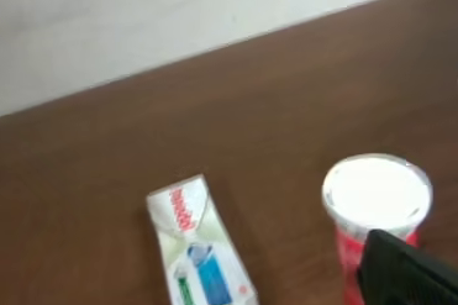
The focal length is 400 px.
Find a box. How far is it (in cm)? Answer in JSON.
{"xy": [209, 283], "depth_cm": 25.2}
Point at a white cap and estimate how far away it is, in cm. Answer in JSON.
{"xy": [375, 185], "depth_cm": 14.6}
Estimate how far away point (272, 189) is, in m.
0.344
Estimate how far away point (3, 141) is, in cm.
56.5
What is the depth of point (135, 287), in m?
0.300
